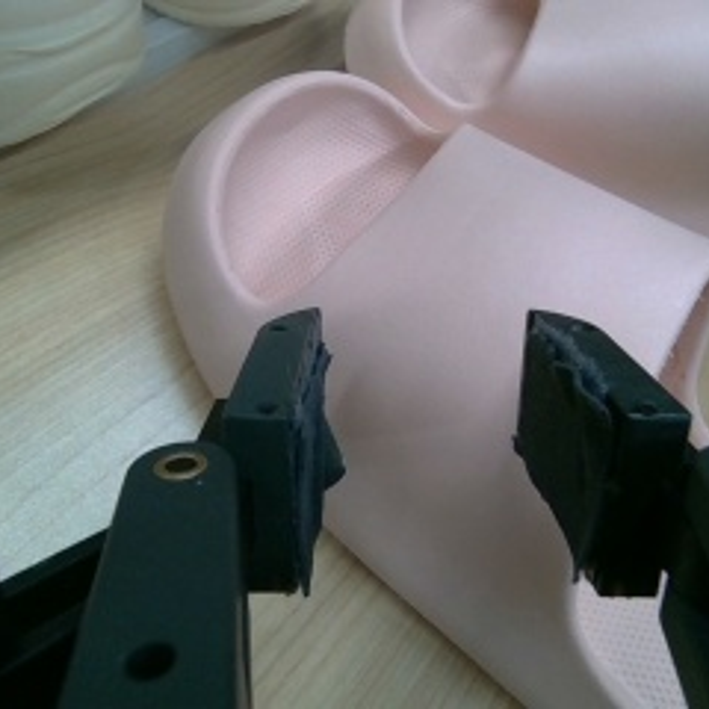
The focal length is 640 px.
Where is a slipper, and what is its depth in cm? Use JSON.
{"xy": [276, 243], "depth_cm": 17.7}
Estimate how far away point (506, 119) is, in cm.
19.6
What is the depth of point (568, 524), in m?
0.087
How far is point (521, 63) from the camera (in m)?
0.192
